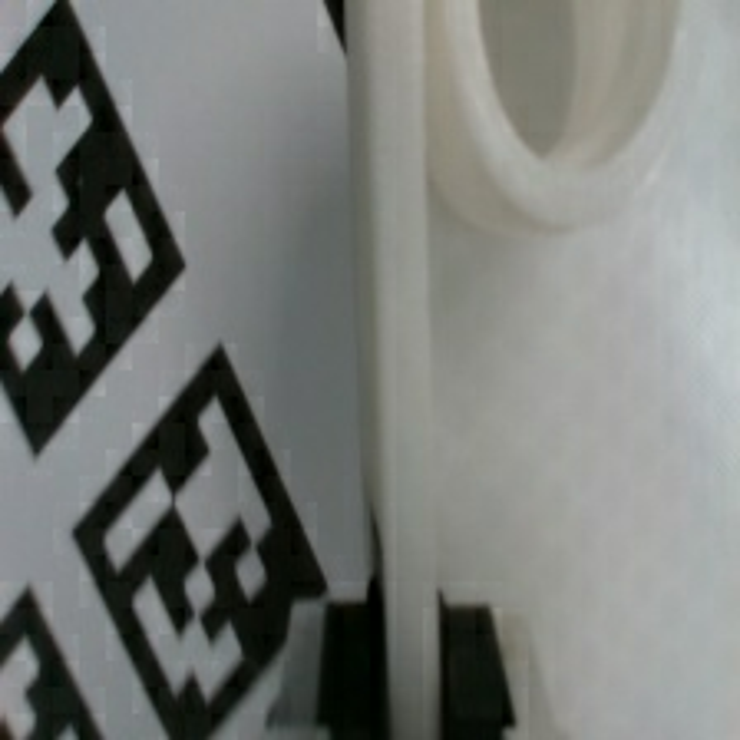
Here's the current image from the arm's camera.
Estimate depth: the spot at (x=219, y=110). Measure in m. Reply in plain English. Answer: The distance from the camera to the spot at (x=219, y=110) is 0.139 metres.
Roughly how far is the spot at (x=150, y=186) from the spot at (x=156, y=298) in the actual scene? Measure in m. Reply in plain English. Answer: In the real scene, the spot at (x=150, y=186) and the spot at (x=156, y=298) are separated by 0.017 metres, point to point.
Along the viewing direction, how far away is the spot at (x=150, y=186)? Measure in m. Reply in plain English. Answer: The distance from the camera to the spot at (x=150, y=186) is 0.139 metres.
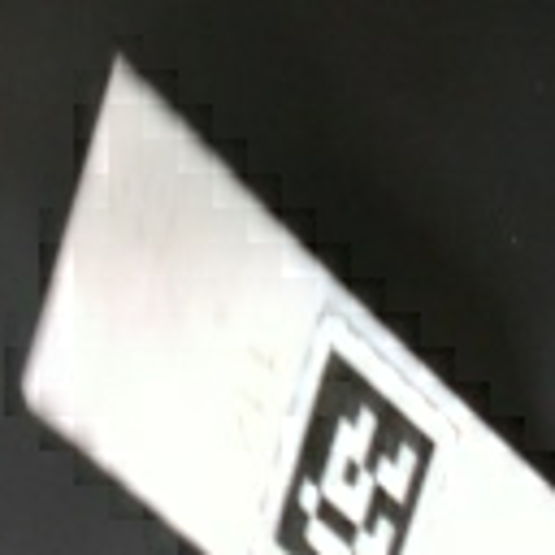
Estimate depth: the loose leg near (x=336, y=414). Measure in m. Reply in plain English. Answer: The distance from the camera to the loose leg near (x=336, y=414) is 0.109 metres.
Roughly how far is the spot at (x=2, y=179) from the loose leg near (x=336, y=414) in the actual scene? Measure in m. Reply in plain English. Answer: In the real scene, the spot at (x=2, y=179) and the loose leg near (x=336, y=414) are separated by 0.066 metres, point to point.
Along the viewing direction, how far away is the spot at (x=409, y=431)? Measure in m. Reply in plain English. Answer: The distance from the camera to the spot at (x=409, y=431) is 0.111 metres.
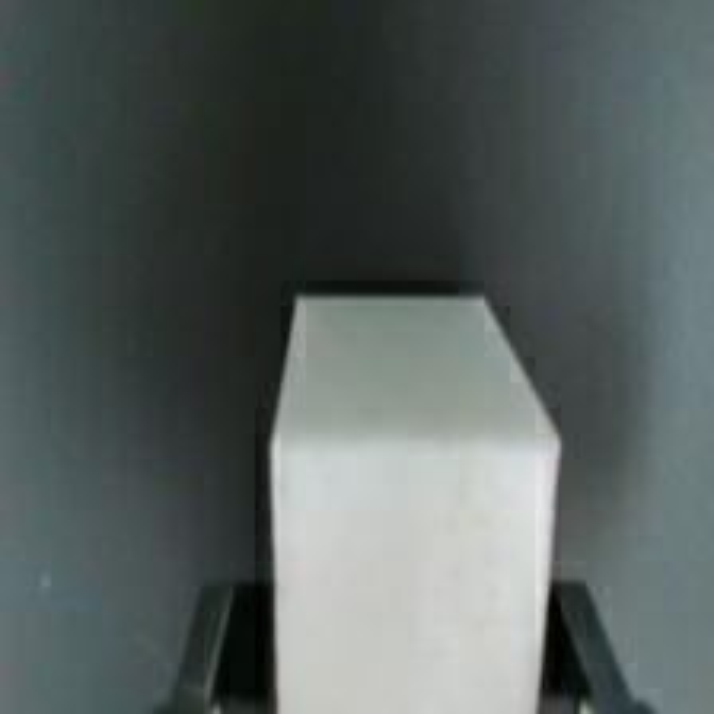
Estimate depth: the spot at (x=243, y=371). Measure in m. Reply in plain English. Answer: The distance from the camera to the spot at (x=243, y=371) is 0.136 metres.
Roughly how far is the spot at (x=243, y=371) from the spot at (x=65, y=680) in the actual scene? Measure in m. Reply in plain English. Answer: In the real scene, the spot at (x=243, y=371) and the spot at (x=65, y=680) are separated by 0.077 metres, point to point.
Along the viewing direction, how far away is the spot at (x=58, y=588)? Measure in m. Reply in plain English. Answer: The distance from the camera to the spot at (x=58, y=588) is 0.144 metres.
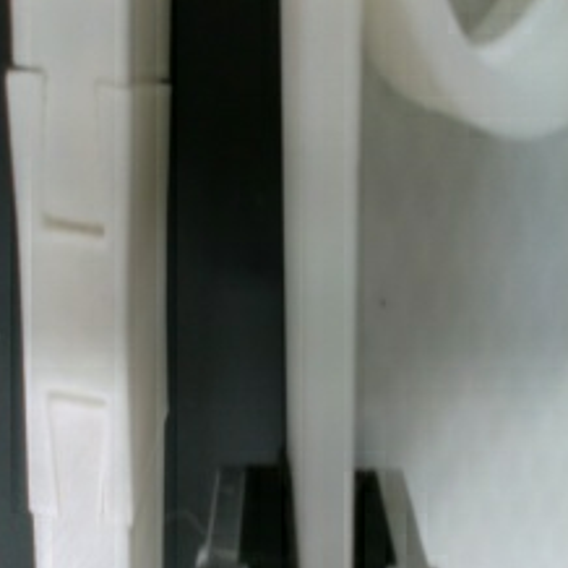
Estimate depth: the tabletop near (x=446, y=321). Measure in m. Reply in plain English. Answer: The distance from the camera to the tabletop near (x=446, y=321) is 0.085 metres.
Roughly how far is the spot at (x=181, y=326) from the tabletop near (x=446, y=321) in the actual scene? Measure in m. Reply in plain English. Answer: In the real scene, the spot at (x=181, y=326) and the tabletop near (x=446, y=321) are separated by 0.066 metres, point to point.
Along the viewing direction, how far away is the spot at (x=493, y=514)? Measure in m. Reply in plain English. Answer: The distance from the camera to the spot at (x=493, y=514) is 0.091 metres.
